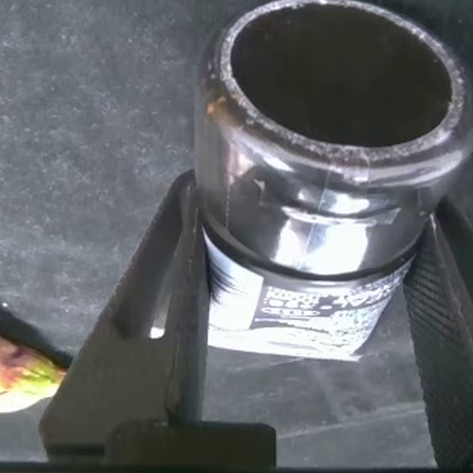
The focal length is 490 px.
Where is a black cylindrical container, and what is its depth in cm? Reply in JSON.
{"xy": [338, 115], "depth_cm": 7.7}
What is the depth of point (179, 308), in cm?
8.0
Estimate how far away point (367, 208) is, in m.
0.077
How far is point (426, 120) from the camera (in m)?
0.076
